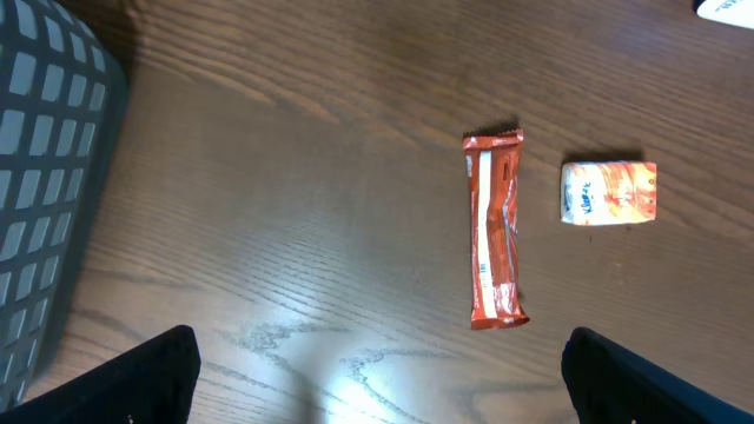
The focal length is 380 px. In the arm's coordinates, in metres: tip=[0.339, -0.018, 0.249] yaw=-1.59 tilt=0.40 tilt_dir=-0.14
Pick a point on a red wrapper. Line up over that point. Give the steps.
Red wrapper: pixel (493, 152)
Where the gripper would land: (364, 231)
Error right in the picture ≈ 0.115 m
Error up in the picture ≈ 0.073 m
Picture right, in the arm's axes = (cos(yaw), sin(yaw)) = (cos(-1.59), sin(-1.59)) = (-0.019, -1.000)
Picture up, in the arm's axes = (-sin(yaw), cos(yaw)) = (1.000, -0.019)
Move = error right * picture right + error up * picture up = 0.115 * (-0.019, -1.000) + 0.073 * (1.000, -0.019) = (0.071, -0.116) m
Target = tip + move = (0.339, -0.018) + (0.071, -0.116) = (0.410, -0.134) m
Distance to move = sqrt(0.071^2 + (-0.116)^2) = 0.136 m
Lined up before moving (within 0.02 m)? 0.136 >= 0.02, so no
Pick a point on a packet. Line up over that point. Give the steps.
Packet: pixel (608, 189)
Where the gripper would land: (364, 231)
Error right in the picture ≈ 0.209 m
Error up in the picture ≈ 0.041 m
Picture right, in the arm's axes = (cos(yaw), sin(yaw)) = (cos(-1.59), sin(-1.59)) = (-0.019, -1.000)
Picture up, in the arm's axes = (-sin(yaw), cos(yaw)) = (1.000, -0.019)
Move = error right * picture right + error up * picture up = 0.209 * (-0.019, -1.000) + 0.041 * (1.000, -0.019) = (0.037, -0.210) m
Target = tip + move = (0.339, -0.018) + (0.037, -0.210) = (0.376, -0.228) m
Distance to move = sqrt(0.037^2 + (-0.210)^2) = 0.213 m
Lined up before moving (within 0.02 m)? 0.213 >= 0.02, so no
